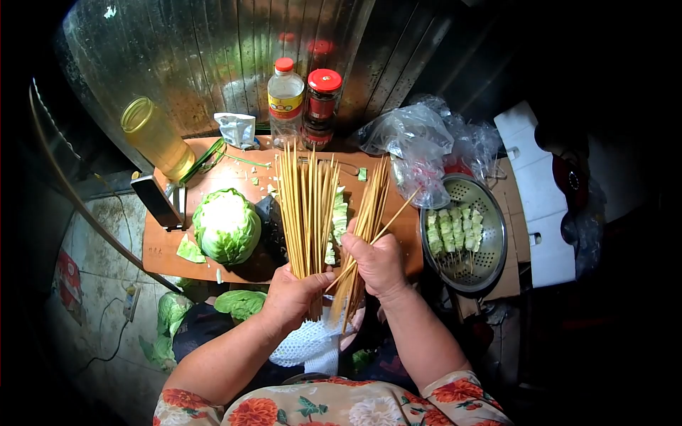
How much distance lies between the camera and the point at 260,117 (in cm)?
53.9

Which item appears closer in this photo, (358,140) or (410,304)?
(410,304)

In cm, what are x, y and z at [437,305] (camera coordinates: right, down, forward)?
(37.4, 40.4, 75.0)

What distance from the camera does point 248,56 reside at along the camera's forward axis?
0.338 metres

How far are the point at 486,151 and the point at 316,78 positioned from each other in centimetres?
62.5

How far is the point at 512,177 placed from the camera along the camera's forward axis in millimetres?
638

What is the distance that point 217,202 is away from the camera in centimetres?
38.3

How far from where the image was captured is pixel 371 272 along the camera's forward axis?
0.265m

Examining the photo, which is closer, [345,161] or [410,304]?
[410,304]

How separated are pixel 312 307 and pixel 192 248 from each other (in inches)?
14.45

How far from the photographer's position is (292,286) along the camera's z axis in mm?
265

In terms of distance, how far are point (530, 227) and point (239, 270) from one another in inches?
32.45

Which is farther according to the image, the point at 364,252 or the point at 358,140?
the point at 358,140

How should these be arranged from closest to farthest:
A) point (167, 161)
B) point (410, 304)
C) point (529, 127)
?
point (410, 304)
point (167, 161)
point (529, 127)

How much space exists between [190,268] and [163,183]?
10.50 inches

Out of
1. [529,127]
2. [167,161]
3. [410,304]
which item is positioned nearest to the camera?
[410,304]

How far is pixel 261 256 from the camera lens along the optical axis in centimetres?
47.9

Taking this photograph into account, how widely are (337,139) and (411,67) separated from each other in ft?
0.927

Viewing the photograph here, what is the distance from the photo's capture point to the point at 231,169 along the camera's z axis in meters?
0.519

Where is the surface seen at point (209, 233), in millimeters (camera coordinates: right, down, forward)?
(-242, 52, 340)

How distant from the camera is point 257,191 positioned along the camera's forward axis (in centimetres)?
51.3

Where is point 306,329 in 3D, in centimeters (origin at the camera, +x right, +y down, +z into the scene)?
(-9.7, 32.6, 50.2)

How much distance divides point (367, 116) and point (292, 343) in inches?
24.80
